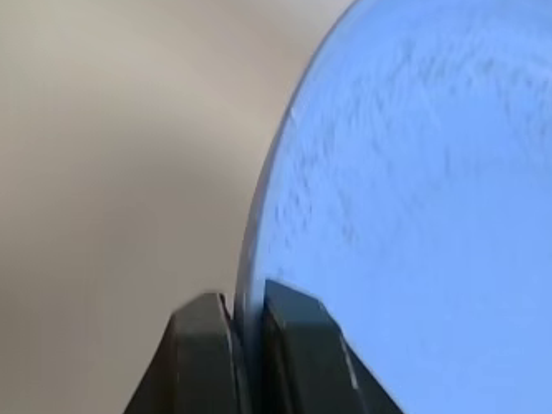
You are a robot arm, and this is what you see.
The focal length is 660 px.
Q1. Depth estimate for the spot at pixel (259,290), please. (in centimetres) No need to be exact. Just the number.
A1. 9

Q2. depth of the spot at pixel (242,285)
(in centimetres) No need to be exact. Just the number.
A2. 9

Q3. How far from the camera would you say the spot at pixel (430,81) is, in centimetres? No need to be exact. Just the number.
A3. 15

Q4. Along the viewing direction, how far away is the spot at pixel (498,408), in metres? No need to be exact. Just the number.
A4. 0.13

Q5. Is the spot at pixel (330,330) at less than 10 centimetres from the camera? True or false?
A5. true

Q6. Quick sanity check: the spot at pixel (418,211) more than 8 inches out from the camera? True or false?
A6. false

